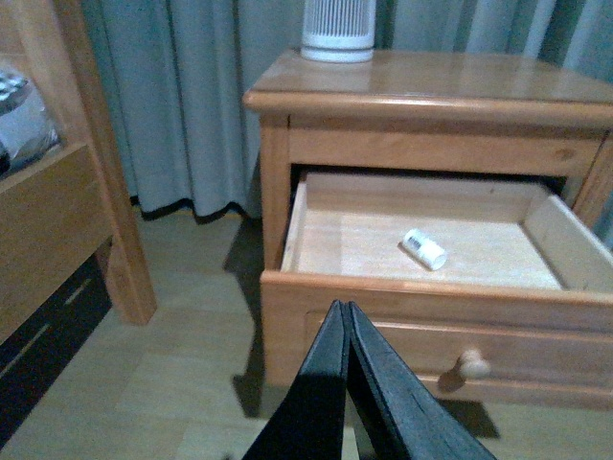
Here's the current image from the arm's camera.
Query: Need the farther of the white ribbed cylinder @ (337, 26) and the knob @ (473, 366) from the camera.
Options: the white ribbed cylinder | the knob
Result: the white ribbed cylinder
